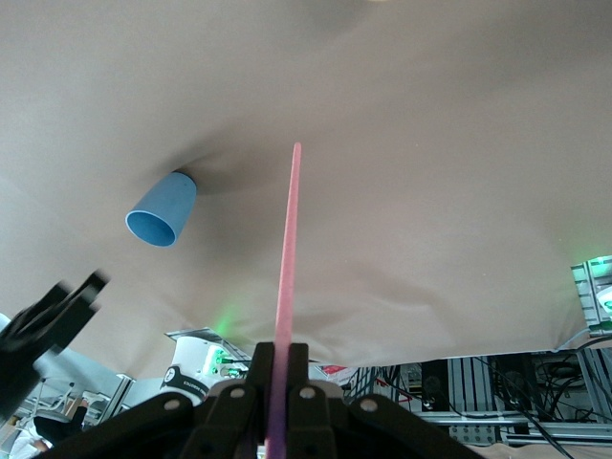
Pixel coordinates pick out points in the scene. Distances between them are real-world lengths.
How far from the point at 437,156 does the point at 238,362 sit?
85.3cm

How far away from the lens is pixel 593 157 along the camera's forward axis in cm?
43.5

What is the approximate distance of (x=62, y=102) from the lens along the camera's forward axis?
0.535 metres

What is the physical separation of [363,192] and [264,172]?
0.151 meters

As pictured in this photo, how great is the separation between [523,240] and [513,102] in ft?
0.766

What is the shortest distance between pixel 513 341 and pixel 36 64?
0.948 meters

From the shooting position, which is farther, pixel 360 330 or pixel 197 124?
pixel 360 330

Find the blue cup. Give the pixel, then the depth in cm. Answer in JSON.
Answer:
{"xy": [163, 209], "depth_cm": 52.6}

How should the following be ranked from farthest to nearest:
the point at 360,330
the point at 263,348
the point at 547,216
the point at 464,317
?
the point at 360,330, the point at 464,317, the point at 547,216, the point at 263,348

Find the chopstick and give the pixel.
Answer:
(289, 249)

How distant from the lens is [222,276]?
797 millimetres

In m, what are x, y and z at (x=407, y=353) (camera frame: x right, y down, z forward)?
(0.238, 0.293, 0.883)

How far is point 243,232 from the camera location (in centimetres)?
67.2

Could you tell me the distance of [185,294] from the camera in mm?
887

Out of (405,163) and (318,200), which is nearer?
(405,163)

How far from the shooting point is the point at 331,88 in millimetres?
439

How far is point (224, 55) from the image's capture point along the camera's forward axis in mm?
436

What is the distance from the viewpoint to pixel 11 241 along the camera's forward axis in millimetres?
871

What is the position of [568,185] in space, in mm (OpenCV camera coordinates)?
(333, -59, 469)
